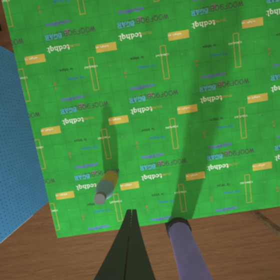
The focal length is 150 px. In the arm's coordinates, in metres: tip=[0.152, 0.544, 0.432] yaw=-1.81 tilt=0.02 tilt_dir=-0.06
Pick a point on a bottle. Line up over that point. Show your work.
Bottle: pixel (106, 186)
Going straight down, the gripper lands at: (138, 144)
Error right in the image ≈ -0.091 m
Error up in the image ≈ -0.097 m
Image right, in the arm's axes = (cos(yaw), sin(yaw)) = (cos(-1.81), sin(-1.81)) = (-0.237, -0.972)
Image up, in the arm's axes = (-sin(yaw), cos(yaw)) = (0.972, -0.237)
Move = error right × image right + error up × image up = -0.091 × (-0.237, -0.972) + (-0.097) × (0.972, -0.237) = (-0.073, 0.111) m
Target = tip + move = (0.152, 0.544) + (-0.073, 0.111) = (0.079, 0.655) m
Distance to move = √((-0.073)² + 0.111²) = 0.133 m
Lined up already (within 0.02 m)? 0.133 ≥ 0.02, so no
